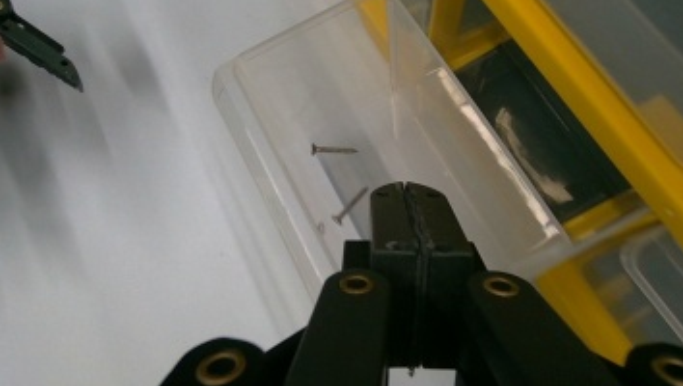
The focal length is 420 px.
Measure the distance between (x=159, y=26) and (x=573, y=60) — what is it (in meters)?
0.27

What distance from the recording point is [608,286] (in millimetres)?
191

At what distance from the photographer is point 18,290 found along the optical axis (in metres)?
0.25

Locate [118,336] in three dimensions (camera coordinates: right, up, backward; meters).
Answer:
(-0.122, -0.079, -0.236)

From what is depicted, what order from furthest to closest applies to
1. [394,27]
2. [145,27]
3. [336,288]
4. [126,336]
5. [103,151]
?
[145,27] → [103,151] → [126,336] → [394,27] → [336,288]

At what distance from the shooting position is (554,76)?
128 millimetres

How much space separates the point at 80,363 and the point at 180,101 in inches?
6.34

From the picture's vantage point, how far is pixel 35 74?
0.29 meters

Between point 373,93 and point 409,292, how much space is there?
0.20 metres

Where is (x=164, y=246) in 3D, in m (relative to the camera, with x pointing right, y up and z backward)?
(-0.102, -0.031, -0.247)

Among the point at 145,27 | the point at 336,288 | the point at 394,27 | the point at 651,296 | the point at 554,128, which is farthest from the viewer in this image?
the point at 145,27

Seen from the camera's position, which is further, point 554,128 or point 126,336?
point 126,336

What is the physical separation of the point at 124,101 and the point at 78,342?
14.7 centimetres

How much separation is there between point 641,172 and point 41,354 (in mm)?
295

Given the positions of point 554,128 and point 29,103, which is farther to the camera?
point 29,103

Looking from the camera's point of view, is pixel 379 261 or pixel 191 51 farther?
pixel 191 51

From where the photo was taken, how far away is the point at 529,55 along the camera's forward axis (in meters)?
0.13

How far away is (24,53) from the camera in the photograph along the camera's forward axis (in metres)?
0.22

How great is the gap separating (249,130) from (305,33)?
4.6cm

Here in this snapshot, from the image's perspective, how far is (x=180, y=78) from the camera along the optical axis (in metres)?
0.28

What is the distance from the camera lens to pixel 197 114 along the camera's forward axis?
10.52 inches

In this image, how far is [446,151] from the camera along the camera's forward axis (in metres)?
0.24

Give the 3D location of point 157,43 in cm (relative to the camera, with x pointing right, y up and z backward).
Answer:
(-12.4, 10.1, -28.5)
